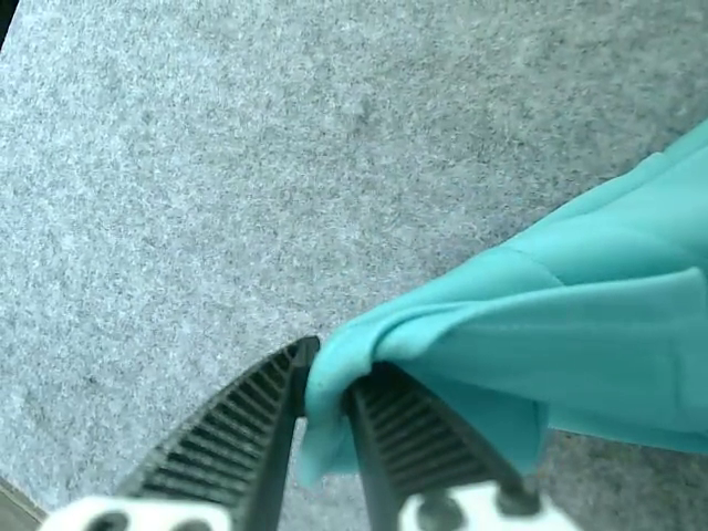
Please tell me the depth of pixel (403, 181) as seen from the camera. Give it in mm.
223 millimetres
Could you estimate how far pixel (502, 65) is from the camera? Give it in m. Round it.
0.21 metres
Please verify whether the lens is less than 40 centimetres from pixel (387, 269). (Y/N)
Y
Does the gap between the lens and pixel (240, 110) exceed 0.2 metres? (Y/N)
Y
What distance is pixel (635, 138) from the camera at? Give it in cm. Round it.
19 centimetres
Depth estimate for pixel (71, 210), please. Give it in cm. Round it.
28 centimetres
